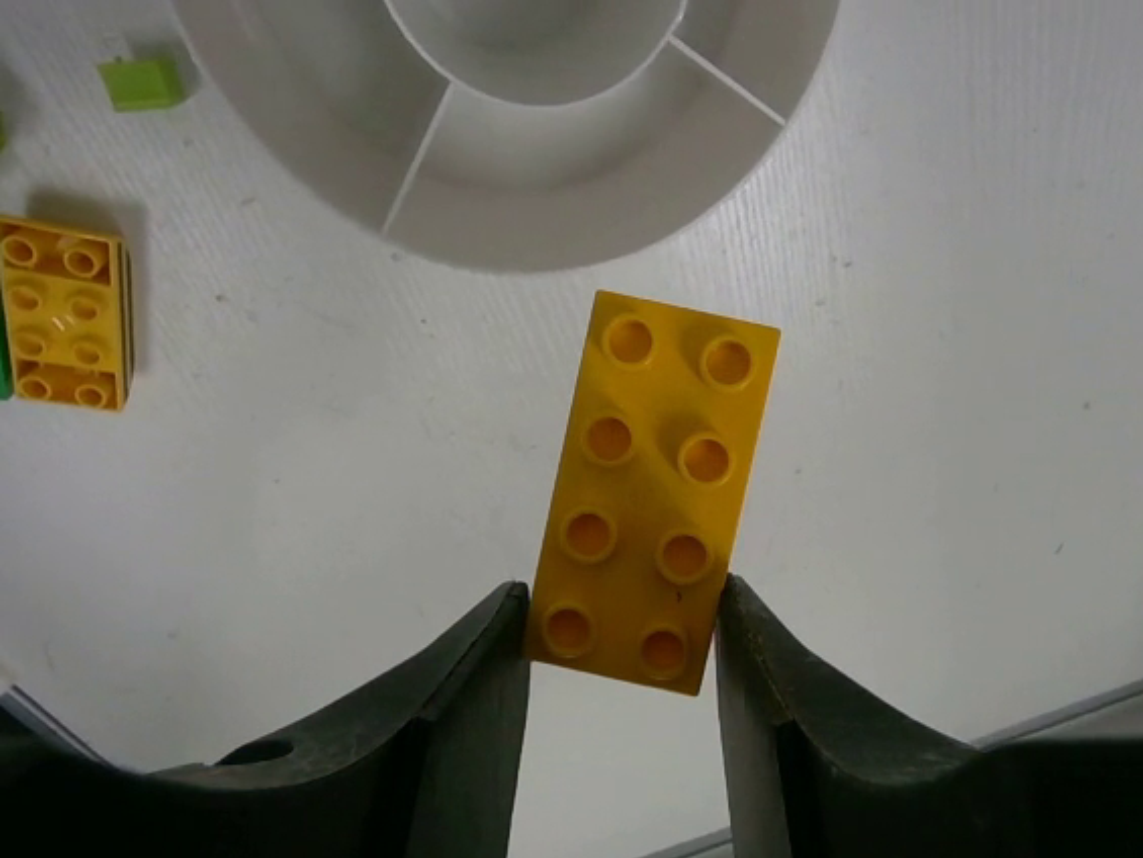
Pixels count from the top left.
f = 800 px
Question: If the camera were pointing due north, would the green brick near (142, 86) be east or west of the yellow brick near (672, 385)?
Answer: west

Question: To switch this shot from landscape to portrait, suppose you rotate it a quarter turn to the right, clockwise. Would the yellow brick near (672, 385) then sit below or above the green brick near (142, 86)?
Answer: below

